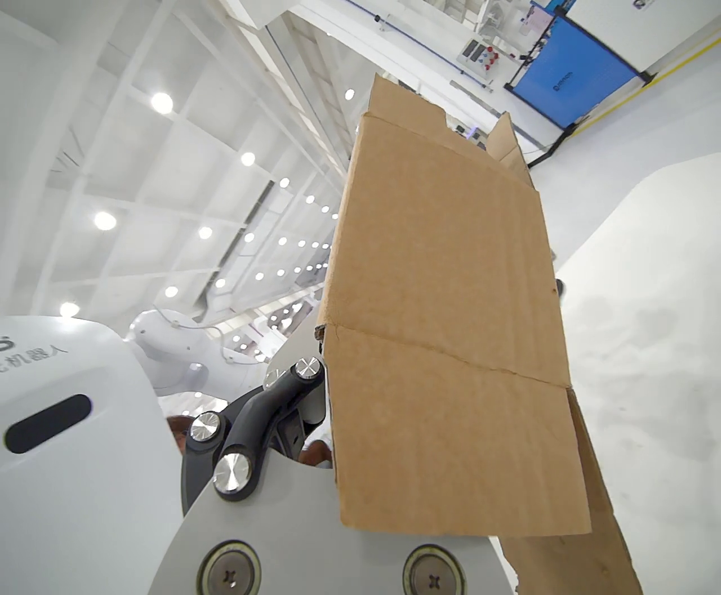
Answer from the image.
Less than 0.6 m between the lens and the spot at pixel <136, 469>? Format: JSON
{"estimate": true}

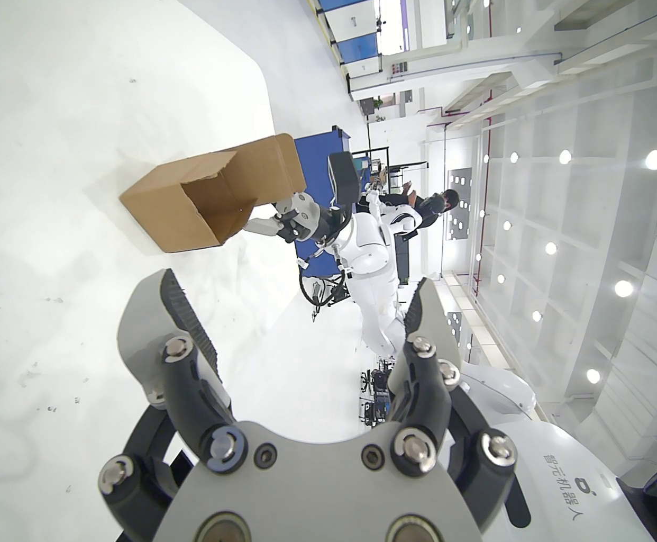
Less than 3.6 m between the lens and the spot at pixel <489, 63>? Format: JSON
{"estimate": false}

